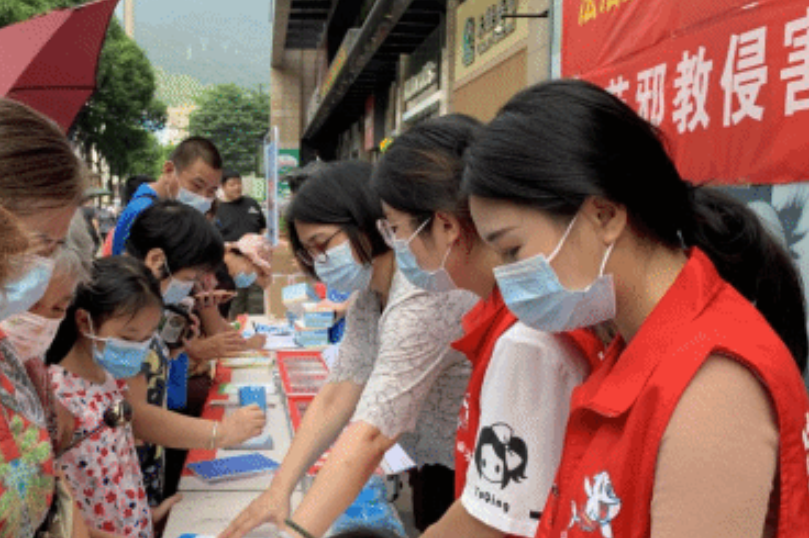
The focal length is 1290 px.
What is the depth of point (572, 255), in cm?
151.1
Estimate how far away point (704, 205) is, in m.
1.545
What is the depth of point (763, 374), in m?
1.323
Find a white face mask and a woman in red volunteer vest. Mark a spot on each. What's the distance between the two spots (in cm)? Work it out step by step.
White face mask: pixel (552, 295), depth ≈ 153.4 cm
Woman in red volunteer vest: pixel (656, 398), depth ≈ 135.2 cm
Gap across the image ≈ 12.8 cm
Depth gap = 153.4 - 135.2 = 18.2 cm
Total distance = sqrt(gap across the image^2 + depth gap^2) = sqrt(12.8^2 + 18.2^2) = 22.3 cm
